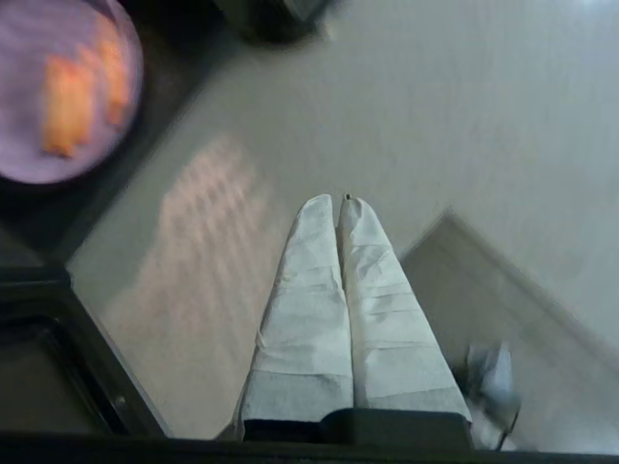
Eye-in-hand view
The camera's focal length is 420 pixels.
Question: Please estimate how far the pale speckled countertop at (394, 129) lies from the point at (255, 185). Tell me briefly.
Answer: I get 14.9 cm.

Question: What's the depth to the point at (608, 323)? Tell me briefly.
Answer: 34.3 cm.

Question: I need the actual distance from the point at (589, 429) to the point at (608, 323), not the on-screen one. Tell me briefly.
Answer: About 8.7 cm.

